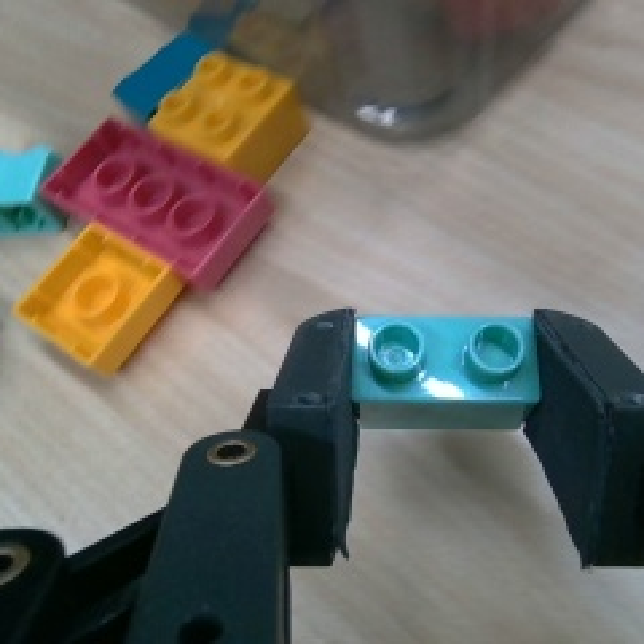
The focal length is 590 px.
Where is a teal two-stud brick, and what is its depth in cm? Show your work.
Pixel: (446, 368)
Endpoints: (445, 317), (445, 427)
Size in pixels = 427 - 317 = 110 px
True size: about 1.8 cm
Depth = focal length * true size / size in pixels = 590 * 1.8 / 110 = 9.7 cm
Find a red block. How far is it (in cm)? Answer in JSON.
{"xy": [189, 207], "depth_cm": 16.2}
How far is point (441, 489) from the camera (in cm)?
13.0
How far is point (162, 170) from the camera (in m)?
0.174
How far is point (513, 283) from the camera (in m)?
0.149
